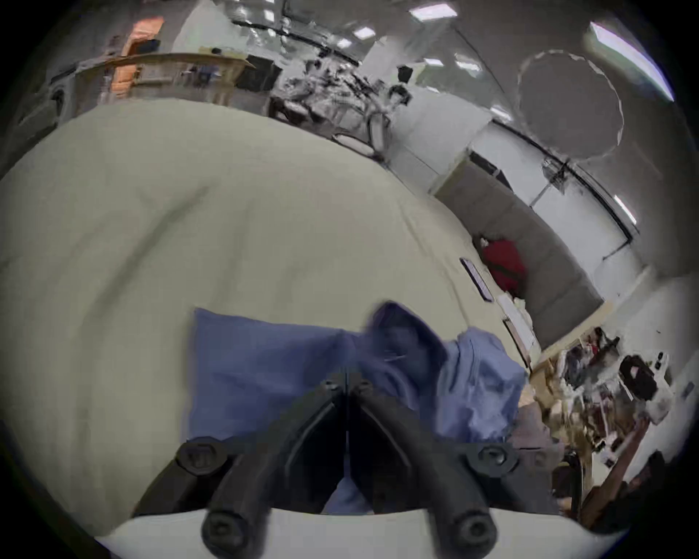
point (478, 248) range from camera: 0.806 m.
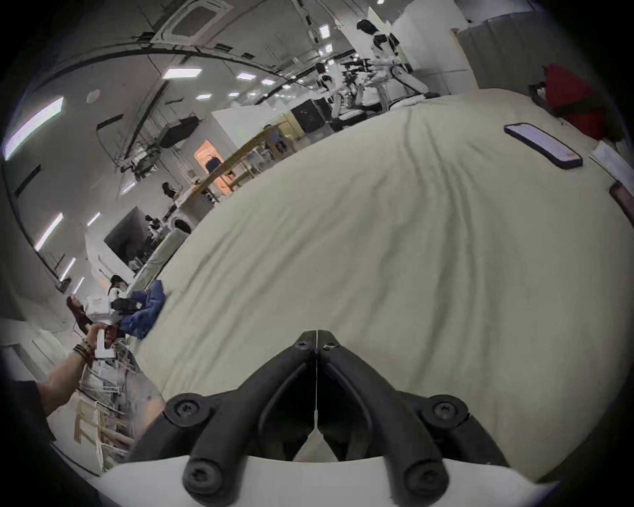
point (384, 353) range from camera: 0.096 m.
